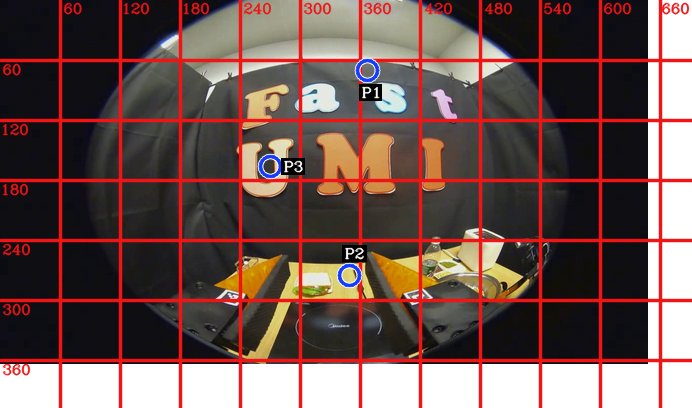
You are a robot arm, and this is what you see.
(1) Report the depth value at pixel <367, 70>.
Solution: approx. 67.2 cm
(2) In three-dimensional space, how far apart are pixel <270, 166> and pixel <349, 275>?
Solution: approx. 60.3 cm
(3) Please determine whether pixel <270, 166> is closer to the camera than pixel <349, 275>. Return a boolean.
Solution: false
